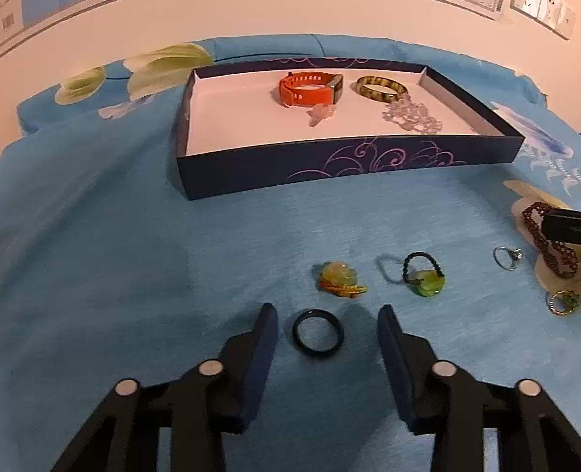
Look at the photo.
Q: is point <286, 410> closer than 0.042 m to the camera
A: no
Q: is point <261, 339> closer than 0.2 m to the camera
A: yes
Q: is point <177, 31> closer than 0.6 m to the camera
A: yes
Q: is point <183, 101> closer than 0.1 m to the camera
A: no
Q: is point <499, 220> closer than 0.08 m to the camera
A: no
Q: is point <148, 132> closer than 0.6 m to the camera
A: yes
